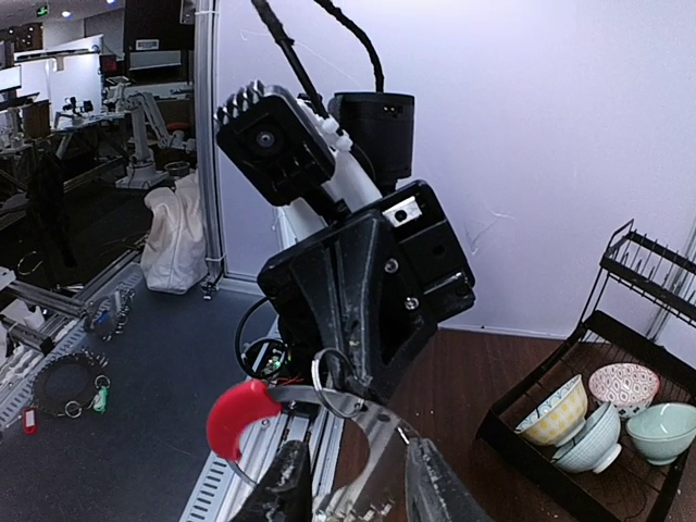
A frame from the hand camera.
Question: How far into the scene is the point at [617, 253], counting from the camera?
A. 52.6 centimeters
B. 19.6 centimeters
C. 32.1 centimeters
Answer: A.

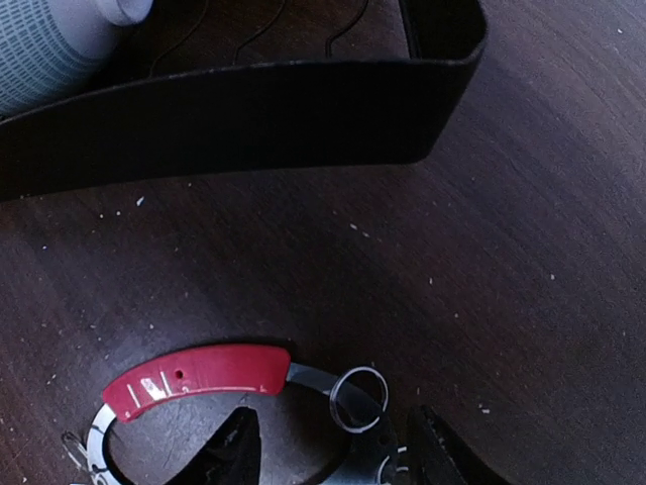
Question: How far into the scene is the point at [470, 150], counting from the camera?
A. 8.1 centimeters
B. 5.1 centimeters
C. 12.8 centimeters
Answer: C.

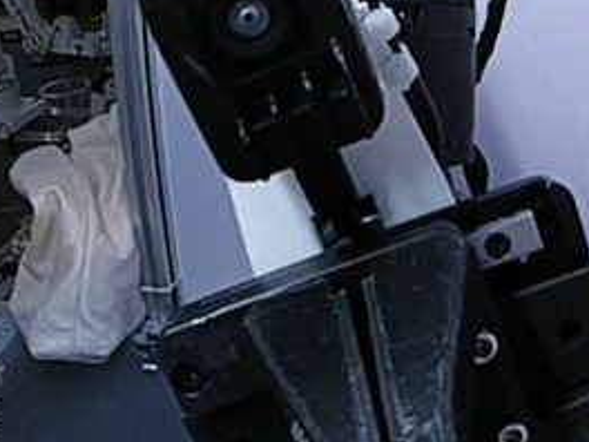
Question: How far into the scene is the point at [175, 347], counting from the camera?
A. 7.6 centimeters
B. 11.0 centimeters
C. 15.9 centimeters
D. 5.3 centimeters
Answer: C.

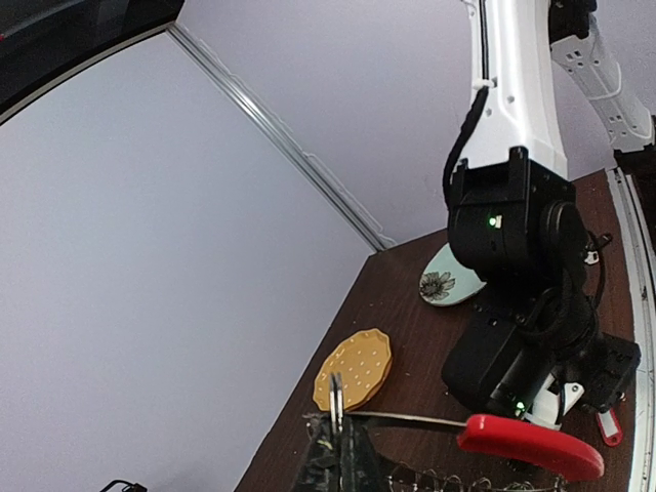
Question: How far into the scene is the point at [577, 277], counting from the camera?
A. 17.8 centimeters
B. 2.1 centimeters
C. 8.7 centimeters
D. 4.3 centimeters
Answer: A.

